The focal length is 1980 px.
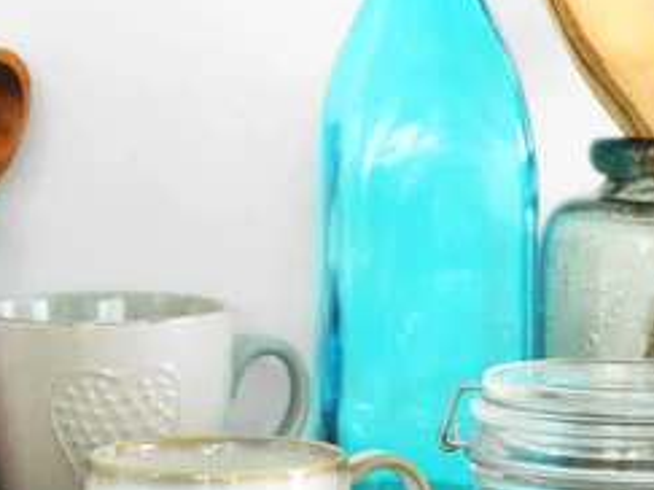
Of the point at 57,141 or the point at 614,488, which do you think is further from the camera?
the point at 57,141

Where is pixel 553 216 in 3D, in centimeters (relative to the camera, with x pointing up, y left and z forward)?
(1, -11, 97)

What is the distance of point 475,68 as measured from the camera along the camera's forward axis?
0.97 metres

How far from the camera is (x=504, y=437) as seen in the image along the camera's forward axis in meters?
0.85

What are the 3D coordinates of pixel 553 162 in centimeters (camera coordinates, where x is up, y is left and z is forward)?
(4, -12, 105)

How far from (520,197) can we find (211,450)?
0.73 feet

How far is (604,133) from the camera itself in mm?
1047

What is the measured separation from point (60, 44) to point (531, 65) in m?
0.25

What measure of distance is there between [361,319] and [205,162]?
13 cm

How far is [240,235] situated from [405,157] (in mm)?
117

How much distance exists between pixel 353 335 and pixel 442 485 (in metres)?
0.09

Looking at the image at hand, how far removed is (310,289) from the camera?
1.04 m

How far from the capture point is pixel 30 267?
103 cm

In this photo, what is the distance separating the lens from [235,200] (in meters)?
1.04

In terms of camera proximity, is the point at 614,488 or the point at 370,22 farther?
the point at 370,22

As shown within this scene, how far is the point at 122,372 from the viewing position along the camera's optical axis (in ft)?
2.90

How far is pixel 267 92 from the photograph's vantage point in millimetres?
1035

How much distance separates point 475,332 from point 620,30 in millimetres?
162

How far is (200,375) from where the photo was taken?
2.98 ft

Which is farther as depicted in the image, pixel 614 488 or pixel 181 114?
pixel 181 114

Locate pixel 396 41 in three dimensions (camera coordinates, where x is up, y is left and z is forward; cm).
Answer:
(10, -3, 97)
